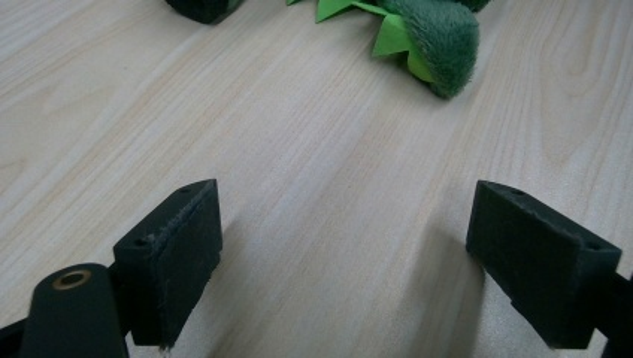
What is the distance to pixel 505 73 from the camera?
5.49 inches

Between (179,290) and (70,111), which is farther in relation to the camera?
(70,111)

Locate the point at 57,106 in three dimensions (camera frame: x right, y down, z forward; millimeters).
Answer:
(-105, -29, 130)

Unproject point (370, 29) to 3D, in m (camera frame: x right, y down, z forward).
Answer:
(0.026, -0.071, 0.153)

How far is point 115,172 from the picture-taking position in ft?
0.380

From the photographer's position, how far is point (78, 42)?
0.486 feet

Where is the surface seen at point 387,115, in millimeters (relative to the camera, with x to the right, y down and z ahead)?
(28, -25, 129)

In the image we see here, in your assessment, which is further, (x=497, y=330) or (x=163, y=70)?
(x=163, y=70)

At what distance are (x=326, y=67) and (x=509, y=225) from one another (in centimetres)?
9.8

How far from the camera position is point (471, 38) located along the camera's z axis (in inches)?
4.63

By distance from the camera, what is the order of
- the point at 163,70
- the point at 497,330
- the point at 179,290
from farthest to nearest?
the point at 163,70
the point at 497,330
the point at 179,290

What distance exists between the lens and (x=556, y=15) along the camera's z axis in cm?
15.8

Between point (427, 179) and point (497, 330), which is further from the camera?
point (427, 179)

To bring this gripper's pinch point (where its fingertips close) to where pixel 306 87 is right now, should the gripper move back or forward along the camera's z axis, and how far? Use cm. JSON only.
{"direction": "forward", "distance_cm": 2.2}

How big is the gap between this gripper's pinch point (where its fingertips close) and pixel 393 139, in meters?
0.031

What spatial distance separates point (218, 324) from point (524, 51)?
0.548ft

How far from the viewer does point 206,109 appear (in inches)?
5.10

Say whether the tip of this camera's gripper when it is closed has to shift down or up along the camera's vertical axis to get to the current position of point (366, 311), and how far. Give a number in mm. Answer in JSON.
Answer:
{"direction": "down", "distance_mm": 31}

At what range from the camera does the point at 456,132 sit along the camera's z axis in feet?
0.409

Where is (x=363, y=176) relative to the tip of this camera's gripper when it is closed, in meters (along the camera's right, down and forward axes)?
(0.007, -0.008, 0.002)

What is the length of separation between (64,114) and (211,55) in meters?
0.063

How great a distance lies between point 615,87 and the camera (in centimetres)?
13.6

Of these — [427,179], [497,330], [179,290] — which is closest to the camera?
[179,290]

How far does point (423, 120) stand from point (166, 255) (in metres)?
0.104

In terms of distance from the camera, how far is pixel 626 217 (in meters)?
0.108

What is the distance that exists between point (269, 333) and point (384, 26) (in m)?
0.117
